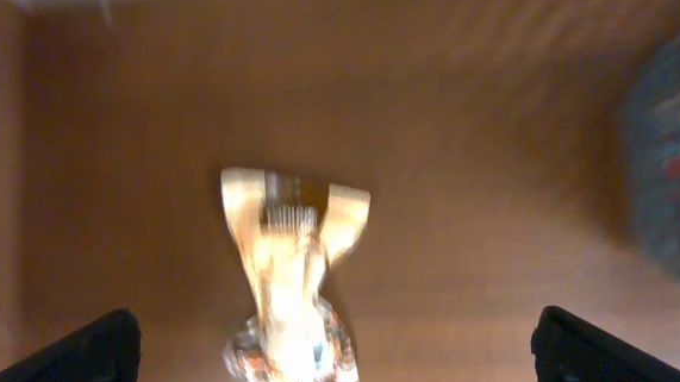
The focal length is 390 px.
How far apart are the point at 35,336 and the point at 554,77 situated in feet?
2.185

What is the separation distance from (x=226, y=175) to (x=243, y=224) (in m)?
0.071

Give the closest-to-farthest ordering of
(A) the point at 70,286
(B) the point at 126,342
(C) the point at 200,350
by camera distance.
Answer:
(B) the point at 126,342, (C) the point at 200,350, (A) the point at 70,286

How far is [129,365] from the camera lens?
8.7cm

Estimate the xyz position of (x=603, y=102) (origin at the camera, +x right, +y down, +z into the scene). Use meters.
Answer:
(0.281, -0.094, 0.401)

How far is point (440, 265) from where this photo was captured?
1.338ft

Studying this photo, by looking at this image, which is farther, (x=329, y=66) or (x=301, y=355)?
(x=329, y=66)

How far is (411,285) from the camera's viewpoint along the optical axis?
1.346ft

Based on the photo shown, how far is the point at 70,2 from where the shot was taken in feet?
1.658

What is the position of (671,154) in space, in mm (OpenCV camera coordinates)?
(311, -35, 350)

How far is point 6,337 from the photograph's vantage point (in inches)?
18.12

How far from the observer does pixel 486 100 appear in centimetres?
41.9

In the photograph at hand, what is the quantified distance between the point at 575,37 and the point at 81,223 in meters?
0.608

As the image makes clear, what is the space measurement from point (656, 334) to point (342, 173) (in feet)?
1.179

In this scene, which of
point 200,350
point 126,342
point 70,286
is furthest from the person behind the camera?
point 70,286

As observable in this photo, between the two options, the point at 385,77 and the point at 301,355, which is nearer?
the point at 301,355

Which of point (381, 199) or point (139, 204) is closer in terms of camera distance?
point (381, 199)

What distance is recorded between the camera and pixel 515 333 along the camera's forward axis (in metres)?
0.391

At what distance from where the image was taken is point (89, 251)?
1.527 feet

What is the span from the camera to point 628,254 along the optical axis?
38.3 centimetres

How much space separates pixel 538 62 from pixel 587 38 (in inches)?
2.30

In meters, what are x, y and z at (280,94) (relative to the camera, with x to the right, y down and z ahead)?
(-0.069, -0.112, 0.453)

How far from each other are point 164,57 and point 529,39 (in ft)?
1.402
